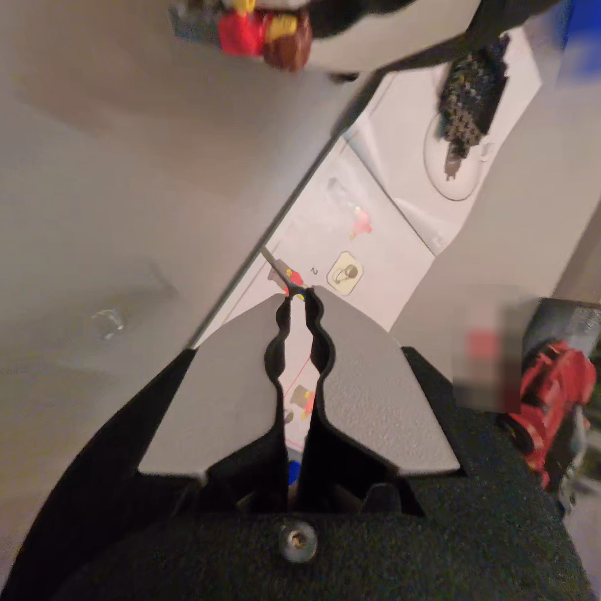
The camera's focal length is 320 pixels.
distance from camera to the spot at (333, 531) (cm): 4.9
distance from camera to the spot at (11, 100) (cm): 13.8
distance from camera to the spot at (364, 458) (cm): 6.4
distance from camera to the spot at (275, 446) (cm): 6.9
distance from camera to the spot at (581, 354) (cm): 31.5
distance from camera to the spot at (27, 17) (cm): 13.7
